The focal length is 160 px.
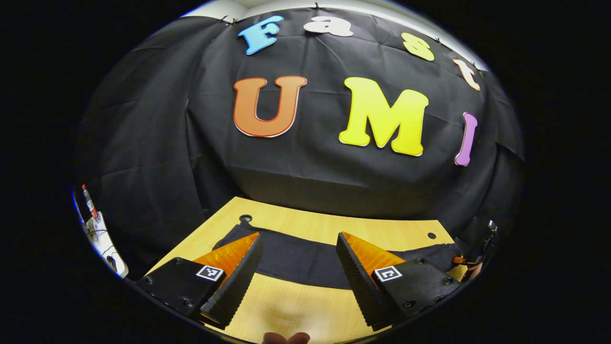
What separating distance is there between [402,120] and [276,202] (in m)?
0.68

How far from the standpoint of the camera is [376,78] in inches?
16.94

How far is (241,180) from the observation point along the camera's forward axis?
68.1 cm

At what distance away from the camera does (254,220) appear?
56.7 cm

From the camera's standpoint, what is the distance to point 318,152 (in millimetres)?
575

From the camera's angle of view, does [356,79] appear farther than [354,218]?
No

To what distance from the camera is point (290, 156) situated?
0.60 m

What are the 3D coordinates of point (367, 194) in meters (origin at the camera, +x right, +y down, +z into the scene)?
(0.260, 0.091, 0.598)

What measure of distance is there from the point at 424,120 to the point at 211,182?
1087 millimetres

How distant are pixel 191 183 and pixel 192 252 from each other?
19.18 inches

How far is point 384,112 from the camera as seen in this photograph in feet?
1.56

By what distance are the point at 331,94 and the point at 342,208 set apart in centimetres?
54.0

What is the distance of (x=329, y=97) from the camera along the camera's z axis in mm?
501

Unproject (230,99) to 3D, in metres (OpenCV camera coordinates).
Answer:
(-0.348, -0.398, 0.569)

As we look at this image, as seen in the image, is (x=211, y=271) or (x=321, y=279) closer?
(x=211, y=271)

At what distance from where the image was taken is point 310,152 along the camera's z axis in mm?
581

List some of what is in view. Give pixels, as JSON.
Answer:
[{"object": "table", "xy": [296, 306]}]

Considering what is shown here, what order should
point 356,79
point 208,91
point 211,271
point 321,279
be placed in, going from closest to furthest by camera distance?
point 211,271 < point 321,279 < point 356,79 < point 208,91
